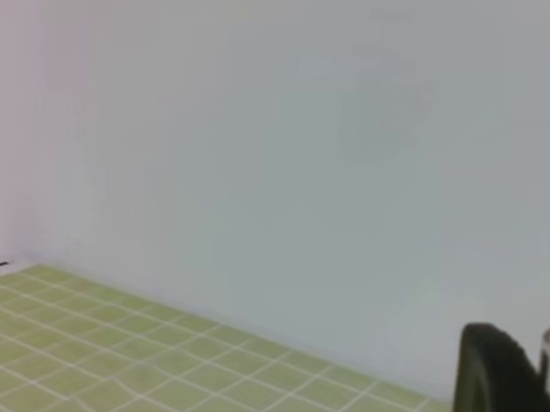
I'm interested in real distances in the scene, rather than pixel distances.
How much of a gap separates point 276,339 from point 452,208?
232 millimetres

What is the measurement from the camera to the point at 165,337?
66.4cm

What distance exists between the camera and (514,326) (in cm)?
51.2

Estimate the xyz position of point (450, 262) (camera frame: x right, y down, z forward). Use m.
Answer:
(0.140, 0.045, 0.535)

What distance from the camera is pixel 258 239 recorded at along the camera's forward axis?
2.144 feet

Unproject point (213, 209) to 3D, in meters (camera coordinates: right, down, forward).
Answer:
(-0.062, 0.003, 0.684)

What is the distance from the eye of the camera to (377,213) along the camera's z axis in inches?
22.33

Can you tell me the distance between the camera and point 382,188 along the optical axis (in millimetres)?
560

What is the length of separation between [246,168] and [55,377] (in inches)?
9.99

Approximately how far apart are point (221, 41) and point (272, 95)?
2.98 inches

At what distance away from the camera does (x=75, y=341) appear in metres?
0.652

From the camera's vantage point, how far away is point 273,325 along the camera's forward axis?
661 millimetres

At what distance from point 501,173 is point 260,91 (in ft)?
0.766

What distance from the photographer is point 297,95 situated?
59.5 centimetres

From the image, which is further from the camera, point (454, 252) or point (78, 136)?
point (78, 136)

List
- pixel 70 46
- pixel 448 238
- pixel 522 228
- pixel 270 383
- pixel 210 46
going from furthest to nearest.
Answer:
pixel 70 46, pixel 210 46, pixel 270 383, pixel 448 238, pixel 522 228

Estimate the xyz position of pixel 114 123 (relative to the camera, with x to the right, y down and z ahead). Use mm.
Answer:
(-177, -91, 753)

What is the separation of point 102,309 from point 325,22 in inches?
15.28

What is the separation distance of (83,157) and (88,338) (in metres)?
0.237

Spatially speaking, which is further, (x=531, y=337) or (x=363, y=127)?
(x=363, y=127)

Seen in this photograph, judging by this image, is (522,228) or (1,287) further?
(1,287)

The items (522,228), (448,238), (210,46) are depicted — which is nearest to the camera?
(522,228)

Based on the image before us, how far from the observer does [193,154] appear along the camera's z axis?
0.686 meters
